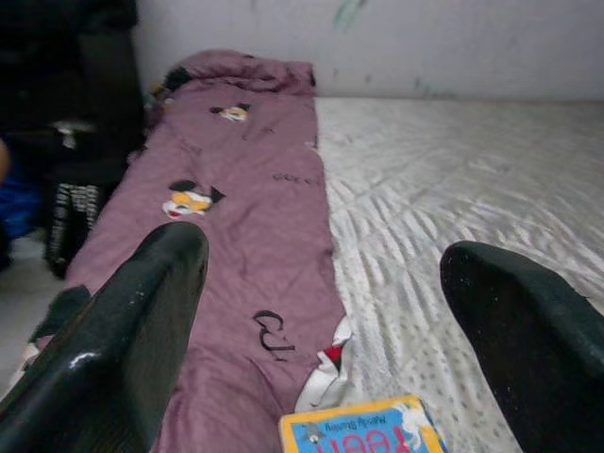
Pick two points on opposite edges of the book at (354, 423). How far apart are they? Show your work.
Physical size ~ 16.4 cm
Edge pixels: (279, 423), (431, 423)
Apparent size = 431 - 279 = 152 px
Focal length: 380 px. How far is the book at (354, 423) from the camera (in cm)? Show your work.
Depth = focal length * physical size / apparent size = 380 * 16.4 / 152 = 41.0 cm
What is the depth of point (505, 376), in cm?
7.7
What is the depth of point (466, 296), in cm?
9.1
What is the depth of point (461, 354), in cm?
49.4
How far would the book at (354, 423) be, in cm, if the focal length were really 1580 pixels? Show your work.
Depth = focal length * physical size / apparent size = 1580 * 16.4 / 152 = 170.5 cm
